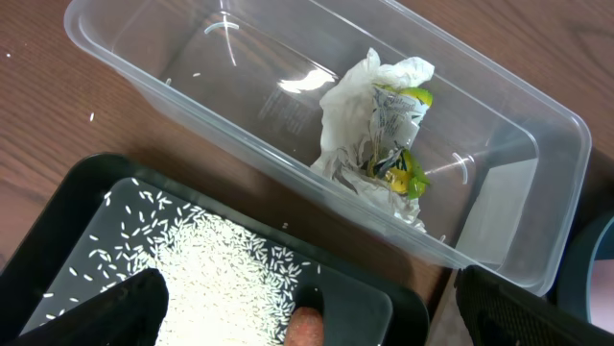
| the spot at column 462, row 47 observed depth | 0.207 m |
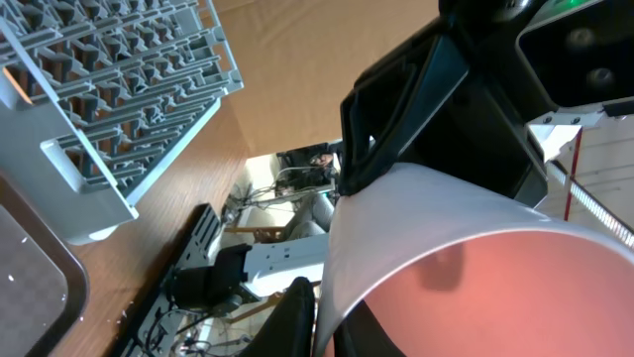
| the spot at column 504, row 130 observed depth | 0.153 m |
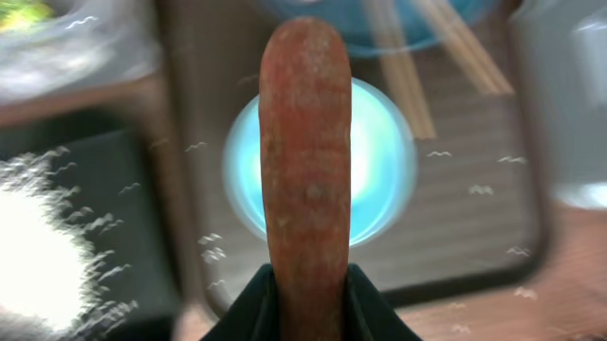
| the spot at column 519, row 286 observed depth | 0.256 m |
